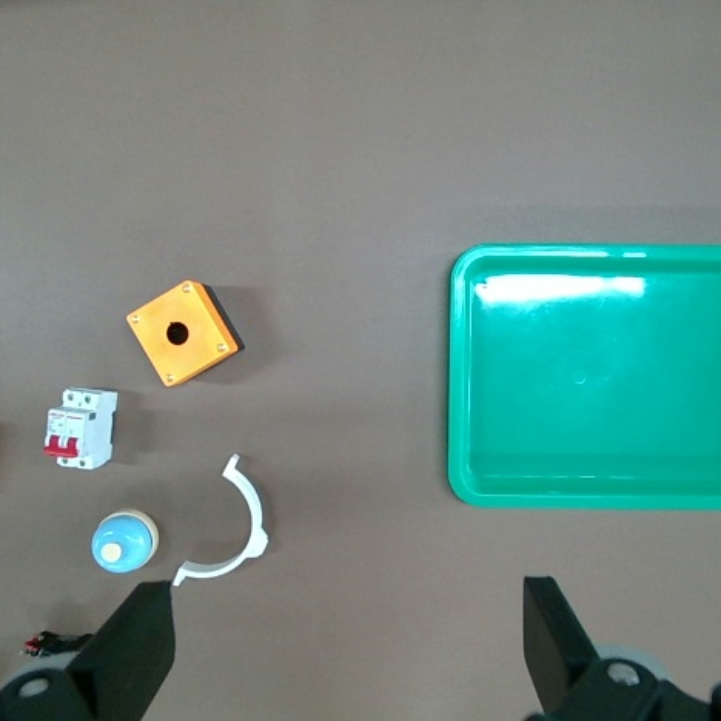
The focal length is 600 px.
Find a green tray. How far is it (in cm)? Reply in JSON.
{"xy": [618, 370], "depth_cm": 62.0}
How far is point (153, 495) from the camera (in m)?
0.64
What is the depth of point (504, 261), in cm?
59.6
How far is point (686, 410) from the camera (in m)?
0.62
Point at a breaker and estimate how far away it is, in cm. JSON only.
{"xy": [80, 424], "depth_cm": 57.1}
